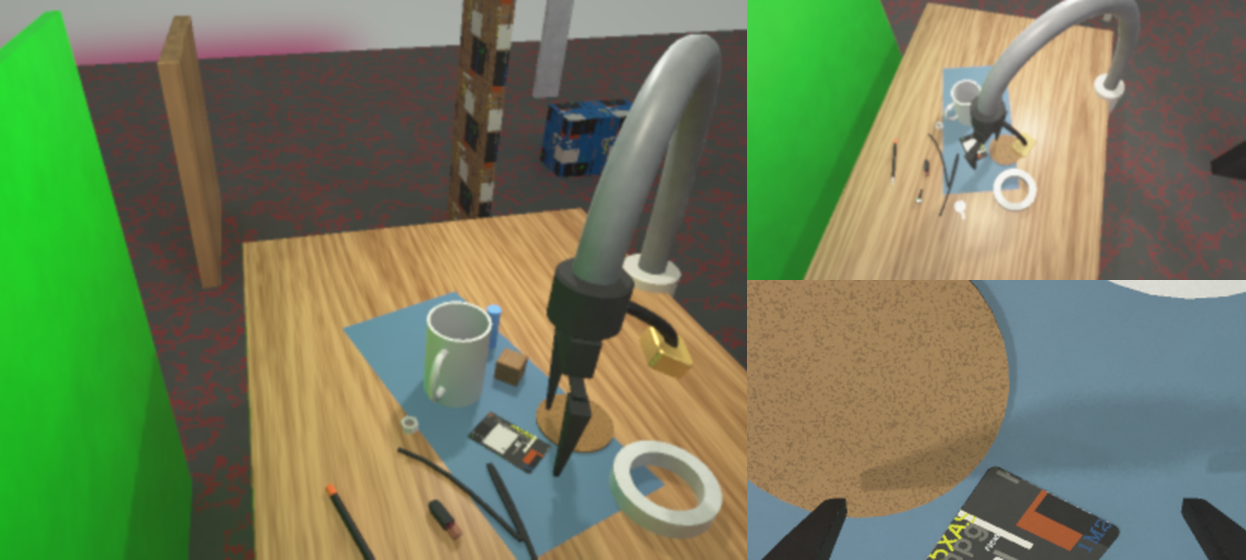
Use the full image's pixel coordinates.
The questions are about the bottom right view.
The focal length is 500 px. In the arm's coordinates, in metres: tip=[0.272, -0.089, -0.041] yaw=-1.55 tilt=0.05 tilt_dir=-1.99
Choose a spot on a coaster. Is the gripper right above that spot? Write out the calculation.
Coaster: at (848, 367)
Where the gripper would land: (1008, 474)
Offset right in the image ~ -0.047 m
Offset up in the image ~ 0.039 m
Image right, in the arm's axes = (cos(yaw), sin(yaw)) = (cos(-1.55), sin(-1.55)) = (0.021, -1.000)
Image up, in the arm's axes = (-sin(yaw), cos(yaw)) = (1.000, 0.021)
Move = offset right * image right + offset up * image up = -0.047 * (0.021, -1.000) + 0.039 * (1.000, 0.021) = (0.038, 0.048) m
Target = tip + move = (0.272, -0.089) + (0.038, 0.048) = (0.310, -0.041) m
Length of the move = sqrt(0.038**2 + 0.048**2) = 0.061 m
Lined up (within 0.02 m)? 0.061 >= 0.02, so no
